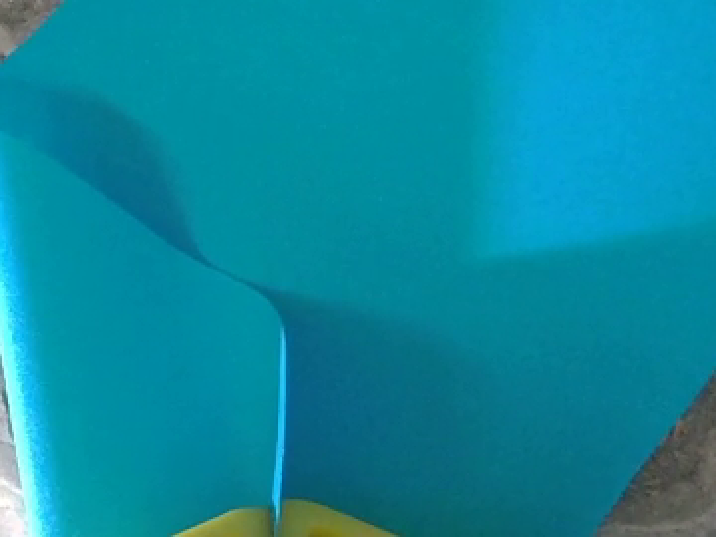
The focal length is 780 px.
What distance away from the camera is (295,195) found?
3.96 inches

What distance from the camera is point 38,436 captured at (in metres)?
0.101

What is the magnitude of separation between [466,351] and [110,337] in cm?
4.6

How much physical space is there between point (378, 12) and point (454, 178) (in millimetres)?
24

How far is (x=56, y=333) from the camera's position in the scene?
102 millimetres

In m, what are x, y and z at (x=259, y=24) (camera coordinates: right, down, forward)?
(-0.013, -0.033, 0.104)

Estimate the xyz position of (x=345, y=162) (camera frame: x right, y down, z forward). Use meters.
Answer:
(-0.002, -0.014, 0.100)

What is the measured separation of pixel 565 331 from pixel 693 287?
0.049 feet

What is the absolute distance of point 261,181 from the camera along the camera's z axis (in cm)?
10.1

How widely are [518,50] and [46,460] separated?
3.18 inches

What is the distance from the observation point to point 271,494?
0.096 meters

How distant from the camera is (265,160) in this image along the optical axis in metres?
0.102

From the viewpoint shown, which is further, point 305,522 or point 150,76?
point 150,76

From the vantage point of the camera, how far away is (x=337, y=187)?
100 millimetres

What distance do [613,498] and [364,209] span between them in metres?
0.044

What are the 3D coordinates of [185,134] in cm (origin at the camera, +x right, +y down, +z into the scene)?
(-2.4, -1.8, 10.4)

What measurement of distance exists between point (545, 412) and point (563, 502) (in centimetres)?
1.0

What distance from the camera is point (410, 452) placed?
95 millimetres

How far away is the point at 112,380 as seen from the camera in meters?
0.100
